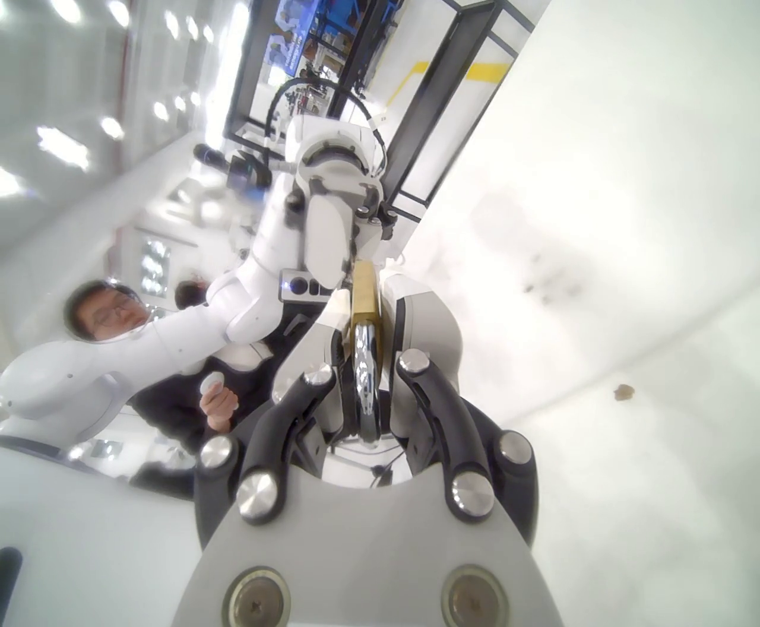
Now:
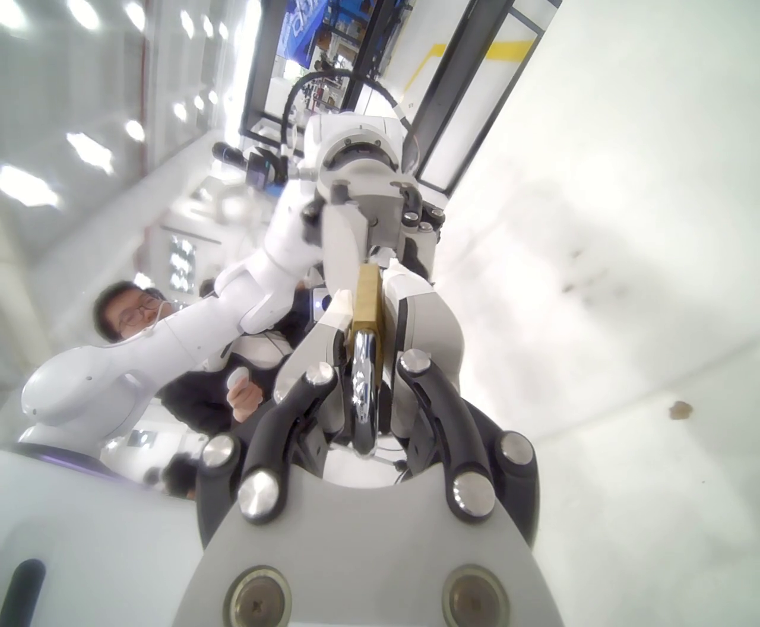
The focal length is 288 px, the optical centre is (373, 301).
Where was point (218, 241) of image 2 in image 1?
[195, 244]
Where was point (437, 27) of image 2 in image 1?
[420, 44]
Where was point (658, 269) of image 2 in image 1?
[604, 269]
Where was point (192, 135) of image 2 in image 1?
[172, 136]
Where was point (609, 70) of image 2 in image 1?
[568, 95]
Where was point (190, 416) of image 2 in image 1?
[163, 420]
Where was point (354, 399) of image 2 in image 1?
moved
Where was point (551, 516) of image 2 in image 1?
hidden
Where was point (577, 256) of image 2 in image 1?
[537, 259]
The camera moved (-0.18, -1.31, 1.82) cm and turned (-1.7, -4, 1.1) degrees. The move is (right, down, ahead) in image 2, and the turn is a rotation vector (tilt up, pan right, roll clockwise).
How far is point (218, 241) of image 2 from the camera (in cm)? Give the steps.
Same point in image 1: (195, 244)
Lens distortion: small
Without the rotation = (195, 244) rotated by (1.7, 4, -1.1) degrees = (220, 241)
Shift in x = 220 - 218 = 2 px, too small to triangulate
Estimated depth: about 464.6 cm
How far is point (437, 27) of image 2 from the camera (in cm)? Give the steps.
Same point in image 1: (420, 44)
Lens distortion: too large to triangulate
Estimated depth: about 269.9 cm
